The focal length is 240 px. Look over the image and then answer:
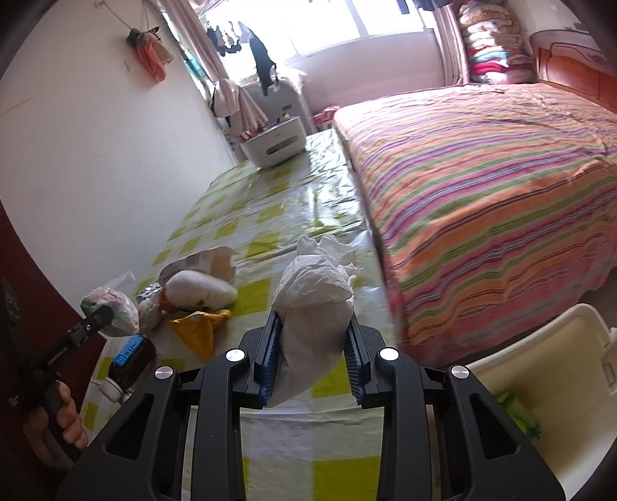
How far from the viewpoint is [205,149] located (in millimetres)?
1272

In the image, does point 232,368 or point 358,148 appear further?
point 358,148

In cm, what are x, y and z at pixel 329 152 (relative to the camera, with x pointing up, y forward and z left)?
(27.8, 63.1, -5.9)

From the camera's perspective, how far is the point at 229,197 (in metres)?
0.671

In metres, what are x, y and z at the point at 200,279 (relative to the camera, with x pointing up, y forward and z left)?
(-0.034, 0.262, 0.128)

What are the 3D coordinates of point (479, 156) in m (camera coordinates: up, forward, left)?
(0.169, 0.320, -0.306)

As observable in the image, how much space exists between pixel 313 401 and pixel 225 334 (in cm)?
14.3

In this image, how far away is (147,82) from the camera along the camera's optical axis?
78.3 centimetres

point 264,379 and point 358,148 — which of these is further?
point 358,148

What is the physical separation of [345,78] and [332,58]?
270 millimetres

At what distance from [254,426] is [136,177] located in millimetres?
973

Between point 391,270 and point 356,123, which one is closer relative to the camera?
point 391,270

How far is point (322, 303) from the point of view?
0.100 meters

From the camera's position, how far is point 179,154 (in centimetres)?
102.8

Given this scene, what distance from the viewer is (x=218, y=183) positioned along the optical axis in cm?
89.9

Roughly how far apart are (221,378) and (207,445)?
26 mm

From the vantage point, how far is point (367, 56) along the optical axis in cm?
185.5

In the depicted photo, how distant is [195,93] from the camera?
123.2 centimetres

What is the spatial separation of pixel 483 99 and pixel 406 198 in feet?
2.836

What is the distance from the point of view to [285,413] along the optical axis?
0.164 metres

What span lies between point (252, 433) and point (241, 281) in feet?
0.704

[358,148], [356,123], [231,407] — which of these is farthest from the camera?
[356,123]

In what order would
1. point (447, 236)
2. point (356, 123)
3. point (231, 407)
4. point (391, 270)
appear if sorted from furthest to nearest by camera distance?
point (356, 123), point (391, 270), point (447, 236), point (231, 407)
